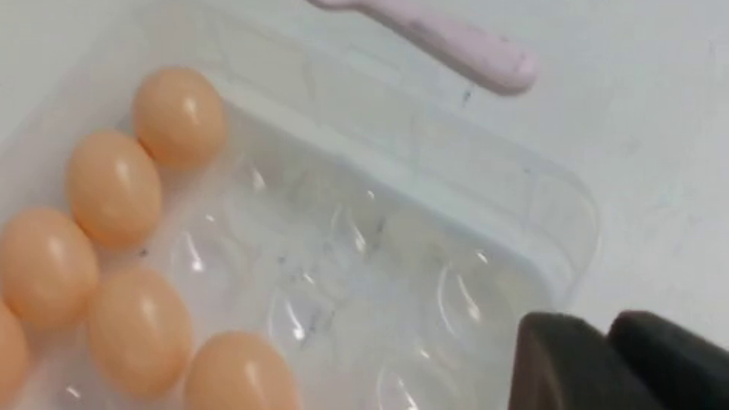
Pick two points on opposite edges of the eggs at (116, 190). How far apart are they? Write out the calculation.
Physical size ≈ 4.3 cm
Opposite edges: (67, 190), (161, 190)
Apparent size = 161 − 67 = 94 px
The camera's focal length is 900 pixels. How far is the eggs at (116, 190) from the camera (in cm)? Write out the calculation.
Distance from the camera = focal length × physical size / apparent size = 900 × 4.3 / 94 = 41.2 cm
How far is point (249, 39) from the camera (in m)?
0.471
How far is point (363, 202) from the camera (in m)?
0.418
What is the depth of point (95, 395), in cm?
38.8
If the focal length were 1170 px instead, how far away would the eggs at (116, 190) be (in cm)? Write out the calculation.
Distance from the camera = focal length × physical size / apparent size = 1170 × 4.3 / 94 = 53.5 cm
